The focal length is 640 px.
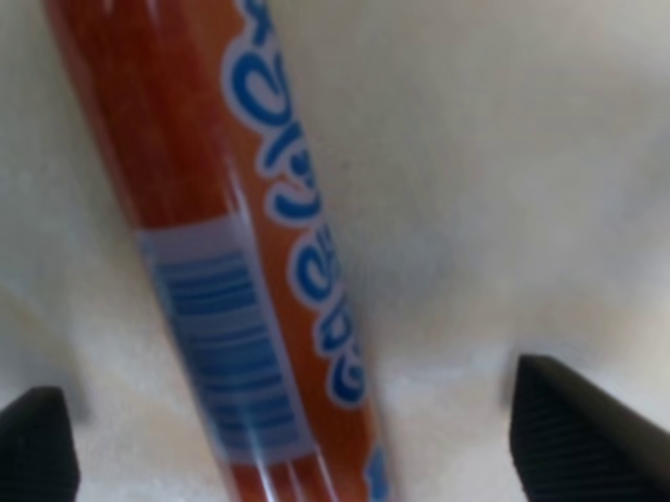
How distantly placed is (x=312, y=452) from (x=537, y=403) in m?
0.045

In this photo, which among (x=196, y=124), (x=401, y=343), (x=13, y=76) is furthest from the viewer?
(x=401, y=343)

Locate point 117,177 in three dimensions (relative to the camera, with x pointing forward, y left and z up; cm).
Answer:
(8.5, 3.0, 1.2)

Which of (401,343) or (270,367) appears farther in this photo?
(401,343)

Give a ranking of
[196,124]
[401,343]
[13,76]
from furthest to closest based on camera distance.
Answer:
1. [401,343]
2. [13,76]
3. [196,124]

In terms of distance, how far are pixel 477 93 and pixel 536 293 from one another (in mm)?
38

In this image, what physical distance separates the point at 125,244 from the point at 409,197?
0.163 ft

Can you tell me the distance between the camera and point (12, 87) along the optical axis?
10.1cm

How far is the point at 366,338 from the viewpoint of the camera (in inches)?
4.71

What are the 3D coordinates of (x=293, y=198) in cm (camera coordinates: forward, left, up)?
(8.7, 0.6, 0.9)

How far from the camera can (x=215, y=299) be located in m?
0.087

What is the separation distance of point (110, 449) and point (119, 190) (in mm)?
63

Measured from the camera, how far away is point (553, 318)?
0.120 metres

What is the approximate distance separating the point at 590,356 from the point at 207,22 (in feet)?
0.299

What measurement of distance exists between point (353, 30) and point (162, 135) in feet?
0.123

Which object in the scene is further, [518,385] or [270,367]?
[518,385]

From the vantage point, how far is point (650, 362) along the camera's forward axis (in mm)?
124

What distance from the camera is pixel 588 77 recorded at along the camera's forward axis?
10.4 cm

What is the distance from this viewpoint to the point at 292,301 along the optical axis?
9.0 centimetres

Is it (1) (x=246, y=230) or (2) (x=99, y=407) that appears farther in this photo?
(2) (x=99, y=407)

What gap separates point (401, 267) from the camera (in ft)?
0.376

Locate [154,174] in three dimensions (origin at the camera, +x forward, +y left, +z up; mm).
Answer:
(82, 24, 11)

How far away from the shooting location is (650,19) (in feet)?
0.332
